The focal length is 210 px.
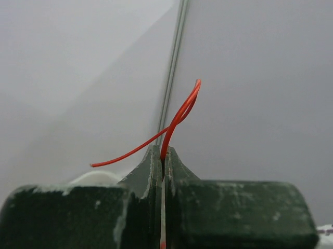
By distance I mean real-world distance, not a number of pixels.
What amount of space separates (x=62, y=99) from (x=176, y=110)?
21.77 inches

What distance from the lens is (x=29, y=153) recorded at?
0.692m

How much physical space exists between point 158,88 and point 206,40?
12.76 inches

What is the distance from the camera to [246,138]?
0.845 m

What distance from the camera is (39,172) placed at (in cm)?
74.4

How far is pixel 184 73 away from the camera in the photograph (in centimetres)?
100.6

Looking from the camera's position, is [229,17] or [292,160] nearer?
[292,160]

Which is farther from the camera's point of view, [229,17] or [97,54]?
[229,17]

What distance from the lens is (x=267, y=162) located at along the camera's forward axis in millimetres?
803

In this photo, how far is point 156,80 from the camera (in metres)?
1.018

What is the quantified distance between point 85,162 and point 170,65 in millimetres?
622

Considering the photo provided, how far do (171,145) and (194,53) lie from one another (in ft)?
1.631

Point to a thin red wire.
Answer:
(174, 120)

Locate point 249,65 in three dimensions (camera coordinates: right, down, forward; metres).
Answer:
(0.322, -0.236, 0.788)

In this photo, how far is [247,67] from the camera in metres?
0.796

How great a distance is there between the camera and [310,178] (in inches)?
28.20

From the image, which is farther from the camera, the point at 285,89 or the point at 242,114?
the point at 242,114

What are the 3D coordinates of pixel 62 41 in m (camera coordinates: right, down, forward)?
(-0.330, -0.265, 0.636)
